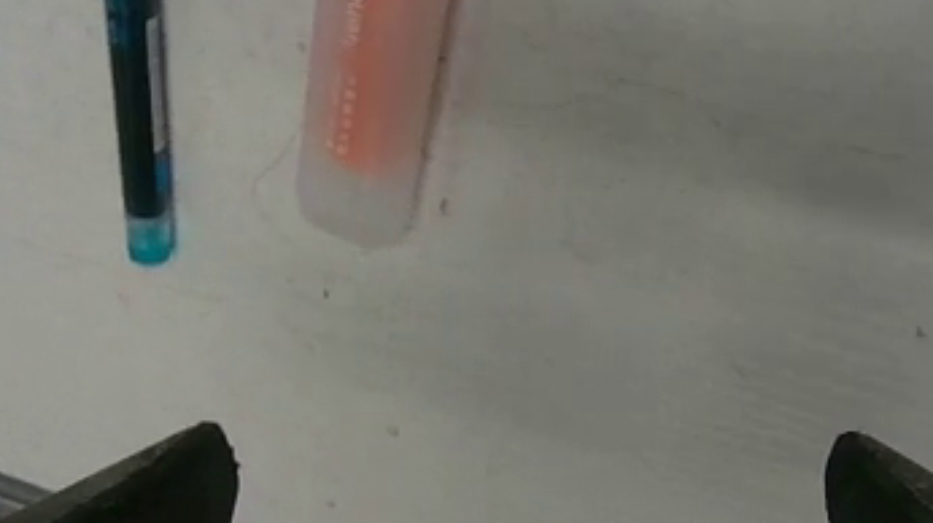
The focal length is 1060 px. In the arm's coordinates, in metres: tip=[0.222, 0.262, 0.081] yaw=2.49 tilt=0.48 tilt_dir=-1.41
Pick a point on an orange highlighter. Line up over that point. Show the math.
Orange highlighter: at (378, 17)
Spot straight below the gripper: (668, 251)
Error right in the image ≈ -0.050 m
Error up in the image ≈ 0.044 m
Image right, in the arm's axes = (cos(yaw), sin(yaw)) = (cos(2.49), sin(2.49)) = (-0.795, 0.606)
Image up, in the arm's axes = (-sin(yaw), cos(yaw)) = (-0.606, -0.795)
Move = error right × image right + error up × image up = -0.050 × (-0.795, 0.606) + 0.044 × (-0.606, -0.795) = (0.013, -0.065) m
Goal = tip + move = (0.222, 0.262) + (0.013, -0.065) = (0.235, 0.197) m
Length of the move = √(0.013² + (-0.065)²) = 0.066 m
Already lined up (within 0.02 m)? 0.066 ≥ 0.02, so no
